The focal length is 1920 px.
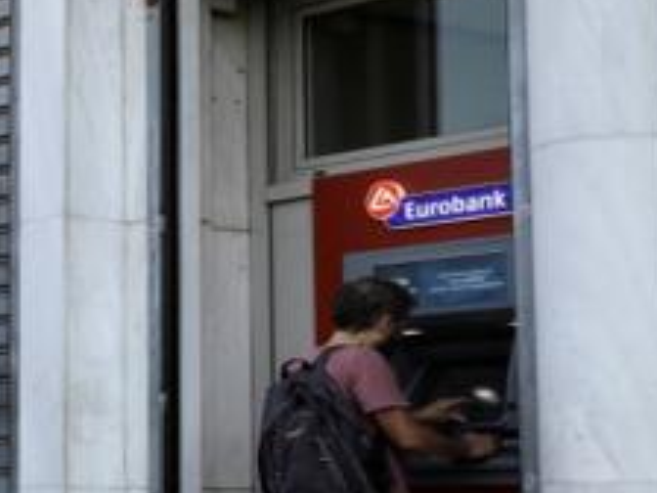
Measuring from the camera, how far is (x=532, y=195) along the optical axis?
5553 mm

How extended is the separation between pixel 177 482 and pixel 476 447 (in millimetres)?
1310

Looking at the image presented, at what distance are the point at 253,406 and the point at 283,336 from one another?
0.28 m

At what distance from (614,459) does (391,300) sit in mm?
1131

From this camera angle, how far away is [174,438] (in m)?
6.84

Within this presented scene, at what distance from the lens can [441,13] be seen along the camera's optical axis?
6.85 m

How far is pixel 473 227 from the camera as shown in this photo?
6.43 m

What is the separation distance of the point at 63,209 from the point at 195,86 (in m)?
0.67

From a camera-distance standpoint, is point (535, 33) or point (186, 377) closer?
point (535, 33)

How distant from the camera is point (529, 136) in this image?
5.59 m

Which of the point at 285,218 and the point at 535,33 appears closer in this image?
the point at 535,33

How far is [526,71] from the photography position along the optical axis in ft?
18.5

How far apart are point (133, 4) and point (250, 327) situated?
4.17ft

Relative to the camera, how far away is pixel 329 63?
7.23m

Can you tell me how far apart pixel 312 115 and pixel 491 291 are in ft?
4.24

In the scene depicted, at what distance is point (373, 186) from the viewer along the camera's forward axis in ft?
22.3

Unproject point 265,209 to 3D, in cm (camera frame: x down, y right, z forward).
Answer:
(-14, -23, 717)

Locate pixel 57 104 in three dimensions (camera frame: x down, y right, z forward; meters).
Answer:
(-0.52, -0.98, 6.94)

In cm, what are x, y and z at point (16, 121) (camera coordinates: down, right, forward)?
(-47, -117, 718)

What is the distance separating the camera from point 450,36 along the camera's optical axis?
6.79m
